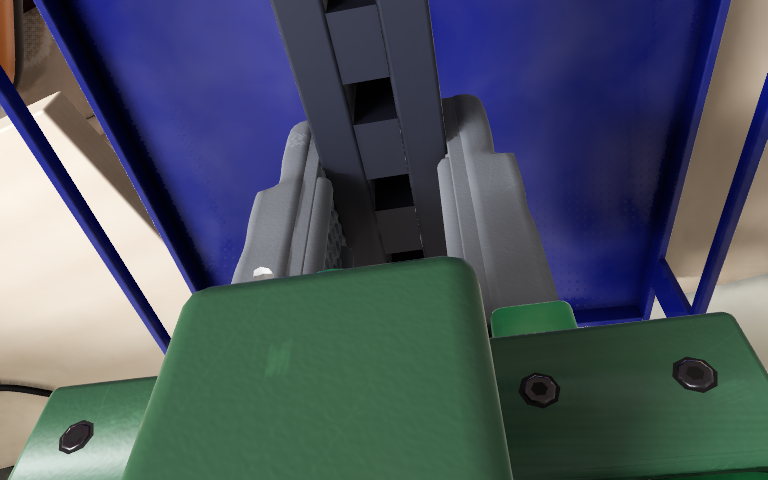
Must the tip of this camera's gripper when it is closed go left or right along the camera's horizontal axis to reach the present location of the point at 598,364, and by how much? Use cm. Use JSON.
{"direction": "right", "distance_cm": 2.4}

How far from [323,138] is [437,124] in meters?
0.026

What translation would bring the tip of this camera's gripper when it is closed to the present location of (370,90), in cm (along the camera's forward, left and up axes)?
(-2.0, 0.6, 1.2)

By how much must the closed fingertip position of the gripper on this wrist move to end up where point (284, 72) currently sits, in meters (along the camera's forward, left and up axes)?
(0.085, 0.045, 0.047)

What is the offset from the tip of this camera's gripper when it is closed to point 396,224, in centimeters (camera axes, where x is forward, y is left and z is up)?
(-1.2, -0.1, -2.1)

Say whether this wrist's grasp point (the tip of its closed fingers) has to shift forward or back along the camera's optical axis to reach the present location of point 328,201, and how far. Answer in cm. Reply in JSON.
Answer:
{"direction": "back", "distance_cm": 3.2}

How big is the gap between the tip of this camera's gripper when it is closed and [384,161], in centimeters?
2.6

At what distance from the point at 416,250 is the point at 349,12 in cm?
7.5

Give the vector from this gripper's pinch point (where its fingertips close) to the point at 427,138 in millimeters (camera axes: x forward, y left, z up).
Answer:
(-29, -8, -2)

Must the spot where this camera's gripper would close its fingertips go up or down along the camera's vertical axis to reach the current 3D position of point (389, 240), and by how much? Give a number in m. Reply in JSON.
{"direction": "down", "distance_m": 0.025}

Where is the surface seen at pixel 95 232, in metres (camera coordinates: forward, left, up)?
(0.227, 0.117, 0.003)

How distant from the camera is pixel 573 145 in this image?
26.5 centimetres

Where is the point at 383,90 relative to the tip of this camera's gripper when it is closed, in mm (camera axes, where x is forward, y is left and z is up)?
(-21, 2, 11)

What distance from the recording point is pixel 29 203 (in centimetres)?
36.7

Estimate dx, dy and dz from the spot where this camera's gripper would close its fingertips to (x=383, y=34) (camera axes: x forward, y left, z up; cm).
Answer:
(-4.4, 0.2, 1.6)

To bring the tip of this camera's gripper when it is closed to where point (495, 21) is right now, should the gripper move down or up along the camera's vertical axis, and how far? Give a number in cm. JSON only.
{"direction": "up", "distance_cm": 6.4}

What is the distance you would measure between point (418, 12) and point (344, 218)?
54 millimetres

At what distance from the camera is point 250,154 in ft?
0.880

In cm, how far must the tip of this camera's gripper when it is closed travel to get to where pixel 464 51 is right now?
10.0

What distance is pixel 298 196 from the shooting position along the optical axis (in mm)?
123
